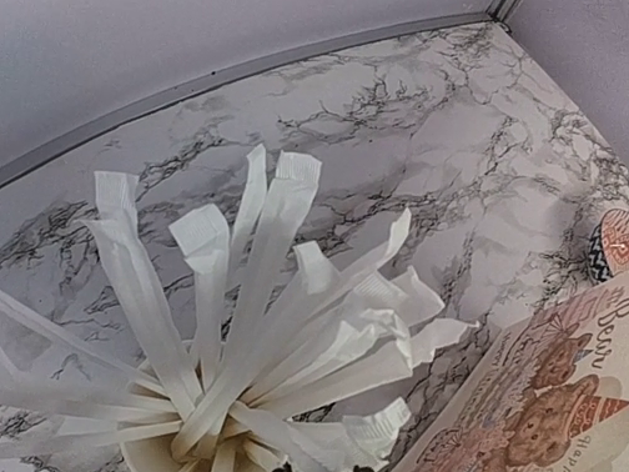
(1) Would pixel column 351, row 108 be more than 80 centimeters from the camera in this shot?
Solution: No
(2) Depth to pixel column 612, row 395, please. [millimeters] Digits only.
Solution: 152
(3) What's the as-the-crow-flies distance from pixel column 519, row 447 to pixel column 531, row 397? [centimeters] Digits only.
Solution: 4.1
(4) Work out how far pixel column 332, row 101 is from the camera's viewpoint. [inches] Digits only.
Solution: 17.5
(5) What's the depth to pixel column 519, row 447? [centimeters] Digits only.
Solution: 18.4
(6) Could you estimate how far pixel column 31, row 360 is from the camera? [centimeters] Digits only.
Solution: 27.3
